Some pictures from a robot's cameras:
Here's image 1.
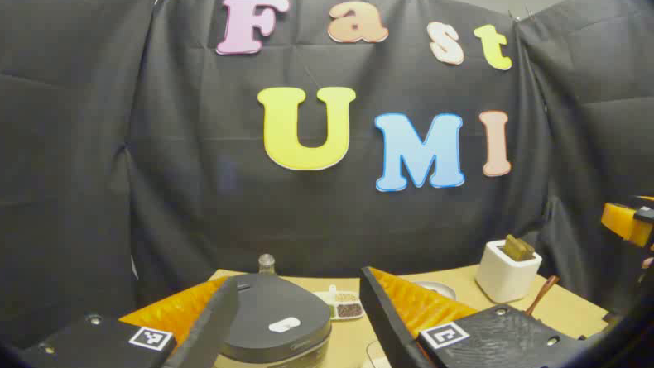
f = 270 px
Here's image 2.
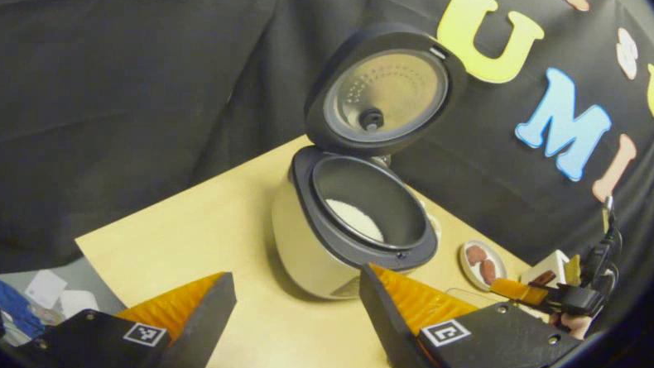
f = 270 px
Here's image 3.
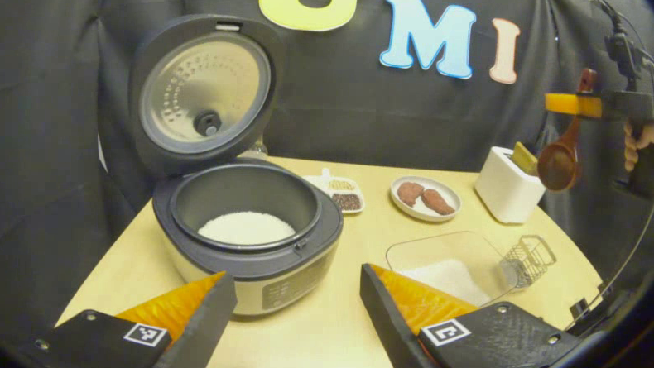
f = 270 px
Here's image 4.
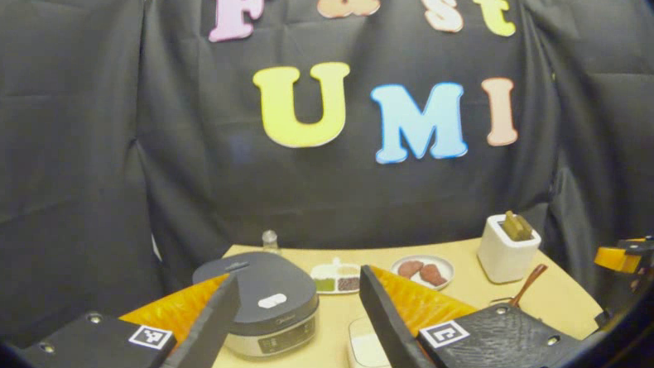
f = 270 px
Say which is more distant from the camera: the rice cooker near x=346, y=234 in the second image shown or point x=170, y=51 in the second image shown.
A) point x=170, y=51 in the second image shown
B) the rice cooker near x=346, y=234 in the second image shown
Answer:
A
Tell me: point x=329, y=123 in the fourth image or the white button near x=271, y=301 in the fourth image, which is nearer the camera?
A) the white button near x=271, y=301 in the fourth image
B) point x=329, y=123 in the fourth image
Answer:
A
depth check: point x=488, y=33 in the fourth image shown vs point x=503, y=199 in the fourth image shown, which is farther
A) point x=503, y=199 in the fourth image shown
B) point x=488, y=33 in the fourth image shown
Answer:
A
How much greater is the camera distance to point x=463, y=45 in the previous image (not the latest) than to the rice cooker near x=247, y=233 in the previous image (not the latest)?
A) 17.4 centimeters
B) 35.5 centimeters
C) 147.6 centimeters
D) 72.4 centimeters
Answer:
B
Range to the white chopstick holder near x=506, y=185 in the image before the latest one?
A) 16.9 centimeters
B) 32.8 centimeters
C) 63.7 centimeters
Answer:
C
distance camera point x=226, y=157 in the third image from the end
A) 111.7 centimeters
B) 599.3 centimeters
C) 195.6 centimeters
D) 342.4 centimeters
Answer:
A
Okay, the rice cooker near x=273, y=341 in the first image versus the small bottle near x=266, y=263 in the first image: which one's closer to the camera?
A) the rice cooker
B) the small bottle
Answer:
A
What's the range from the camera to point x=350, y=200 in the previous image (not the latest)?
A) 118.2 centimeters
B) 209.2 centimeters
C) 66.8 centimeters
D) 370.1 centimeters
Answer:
C
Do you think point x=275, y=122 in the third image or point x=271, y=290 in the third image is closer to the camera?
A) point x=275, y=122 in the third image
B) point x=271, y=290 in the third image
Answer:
B
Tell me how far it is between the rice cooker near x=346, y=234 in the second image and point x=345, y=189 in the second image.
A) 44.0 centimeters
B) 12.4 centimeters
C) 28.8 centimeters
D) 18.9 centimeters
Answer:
D
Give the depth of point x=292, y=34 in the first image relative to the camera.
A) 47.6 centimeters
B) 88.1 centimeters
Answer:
B
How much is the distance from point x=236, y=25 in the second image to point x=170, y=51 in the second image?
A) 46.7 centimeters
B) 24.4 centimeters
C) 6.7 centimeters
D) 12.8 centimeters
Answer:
B
